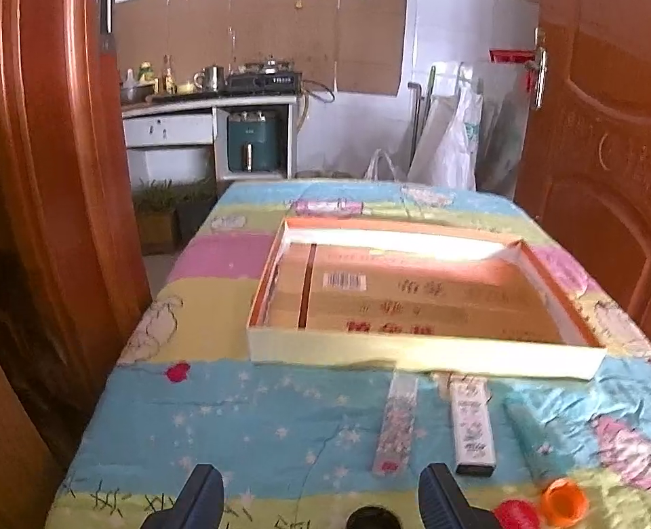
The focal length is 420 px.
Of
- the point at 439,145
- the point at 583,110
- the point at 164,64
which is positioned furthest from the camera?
the point at 164,64

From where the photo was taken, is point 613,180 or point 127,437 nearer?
point 127,437

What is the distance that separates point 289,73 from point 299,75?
53mm

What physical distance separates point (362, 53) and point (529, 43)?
959 millimetres

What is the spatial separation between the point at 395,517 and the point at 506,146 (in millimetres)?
1760

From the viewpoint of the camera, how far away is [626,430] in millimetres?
251

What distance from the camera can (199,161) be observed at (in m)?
2.015

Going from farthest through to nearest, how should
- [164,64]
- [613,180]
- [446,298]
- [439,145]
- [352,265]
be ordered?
[164,64]
[439,145]
[613,180]
[352,265]
[446,298]

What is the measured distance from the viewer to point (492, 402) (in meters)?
0.280

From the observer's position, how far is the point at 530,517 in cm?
18.1

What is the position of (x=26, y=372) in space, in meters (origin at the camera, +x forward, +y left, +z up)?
(0.209, 0.191, -0.057)

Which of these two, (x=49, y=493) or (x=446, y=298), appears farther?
(x=446, y=298)

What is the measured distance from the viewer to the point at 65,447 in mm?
239

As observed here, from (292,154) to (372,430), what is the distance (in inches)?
67.54

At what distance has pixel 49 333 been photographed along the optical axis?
0.242 meters

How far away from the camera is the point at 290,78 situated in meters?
1.625

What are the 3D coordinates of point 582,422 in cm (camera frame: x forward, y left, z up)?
(26.0, -20.0, -11.0)

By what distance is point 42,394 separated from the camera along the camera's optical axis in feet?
0.720

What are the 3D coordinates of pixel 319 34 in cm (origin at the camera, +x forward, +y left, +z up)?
(197.6, 3.1, 123.7)

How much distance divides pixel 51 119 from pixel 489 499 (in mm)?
374

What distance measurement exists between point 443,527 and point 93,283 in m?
0.307

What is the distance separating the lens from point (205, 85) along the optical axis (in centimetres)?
200.3

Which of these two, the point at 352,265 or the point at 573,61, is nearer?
the point at 352,265
